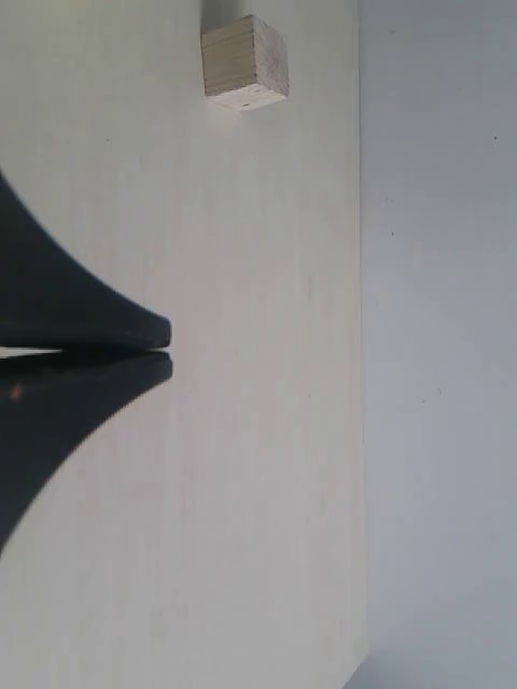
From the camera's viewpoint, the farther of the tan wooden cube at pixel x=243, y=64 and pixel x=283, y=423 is pixel x=283, y=423.
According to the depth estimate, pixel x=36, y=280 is 6.7 cm from the camera.
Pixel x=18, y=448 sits 6.4 cm from the camera.
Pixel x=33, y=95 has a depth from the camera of 29.9 cm.
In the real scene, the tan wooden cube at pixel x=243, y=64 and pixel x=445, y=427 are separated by 44.4 cm, point to point.
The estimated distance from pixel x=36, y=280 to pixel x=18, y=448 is 2.1 cm.
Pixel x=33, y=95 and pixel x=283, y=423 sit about 34.2 cm from each other.
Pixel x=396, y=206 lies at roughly 66.7 cm from the camera.
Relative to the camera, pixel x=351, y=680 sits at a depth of 70.3 cm.
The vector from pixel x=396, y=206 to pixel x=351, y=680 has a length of 61.8 cm.
